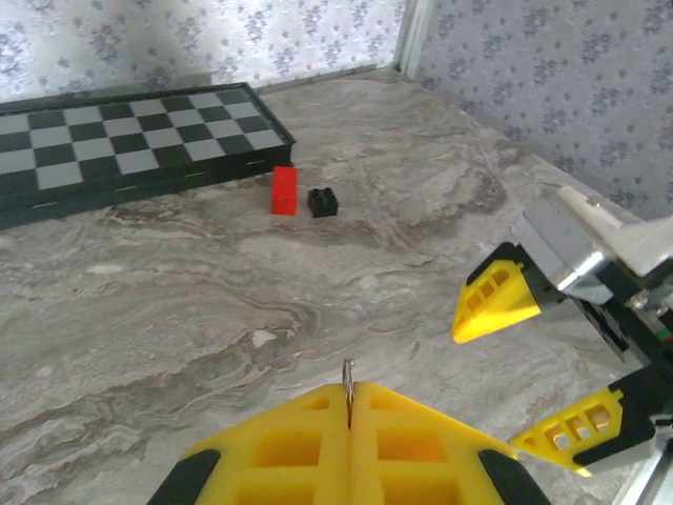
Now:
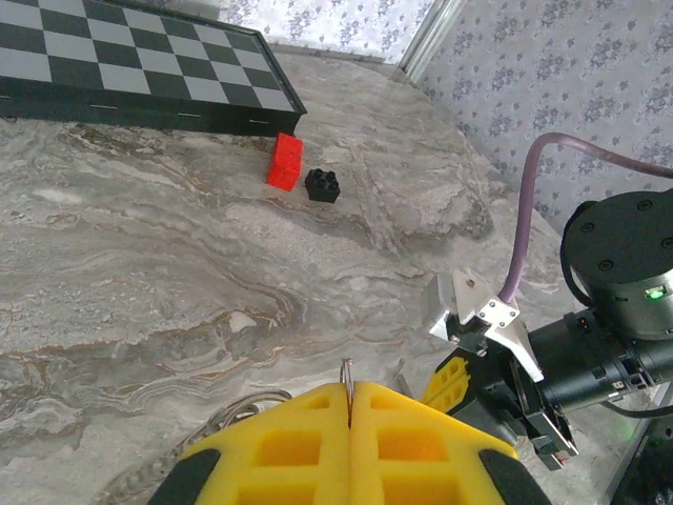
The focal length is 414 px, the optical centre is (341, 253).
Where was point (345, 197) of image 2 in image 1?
[347, 206]
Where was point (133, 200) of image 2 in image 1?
[161, 257]
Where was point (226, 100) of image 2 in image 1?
[223, 152]
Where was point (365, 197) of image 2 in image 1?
[367, 201]
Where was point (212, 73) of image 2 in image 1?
[208, 133]
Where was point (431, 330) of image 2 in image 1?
moved
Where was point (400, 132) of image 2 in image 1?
[397, 130]
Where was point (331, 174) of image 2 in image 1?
[328, 189]
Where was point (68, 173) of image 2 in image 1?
[109, 248]
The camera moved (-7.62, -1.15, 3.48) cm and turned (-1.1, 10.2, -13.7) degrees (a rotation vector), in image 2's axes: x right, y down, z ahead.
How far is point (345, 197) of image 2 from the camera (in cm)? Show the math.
Same point in image 1: (347, 206)
Lens distortion: small
With the camera's turn undone = (347, 206) rotated by (1.1, -10.2, 13.7) degrees = (285, 191)
Parallax in x = 285 − 345 = -60 px
Pixels from centre = 285 − 341 = -56 px
Depth = (focal length × move right − pixels from centre × move ahead) ÷ parallax = (414 × (-7.62) − (-56) × 3.48) ÷ (-60) = (-3154.68 − (-194.88)) ÷ (-60) = -2959.8 ÷ (-60) = 49.3 cm
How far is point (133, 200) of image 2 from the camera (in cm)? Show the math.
Same point in image 1: (161, 257)
Lens distortion: small
With the camera's turn undone = (161, 257) rotated by (1.1, -10.2, 13.7) degrees = (71, 193)
Parallax in x = 71 − 133 = -62 px
Pixels from centre = 71 − 341 = -270 px
Depth = (focal length × move right − pixels from centre × move ahead) ÷ parallax = (414 × (-7.62) − (-270) × 3.48) ÷ (-62) = (-3154.68 − (-939.6)) ÷ (-62) = -2215.08 ÷ (-62) = 35.7 cm
